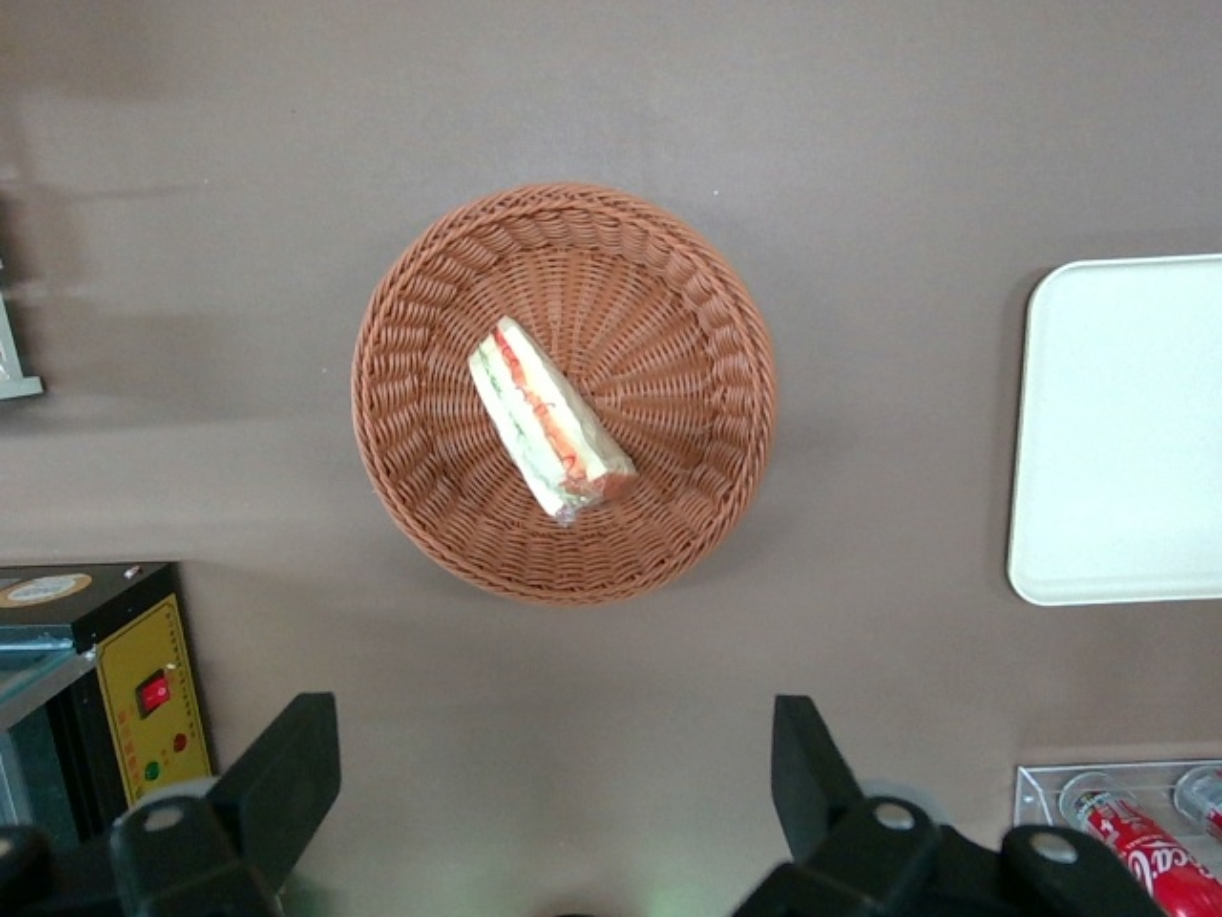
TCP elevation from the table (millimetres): 413
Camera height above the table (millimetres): 559
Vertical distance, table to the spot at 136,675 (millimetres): 78
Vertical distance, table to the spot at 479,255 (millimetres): 26
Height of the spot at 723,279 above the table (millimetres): 57
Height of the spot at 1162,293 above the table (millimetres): 0
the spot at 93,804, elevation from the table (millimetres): 137
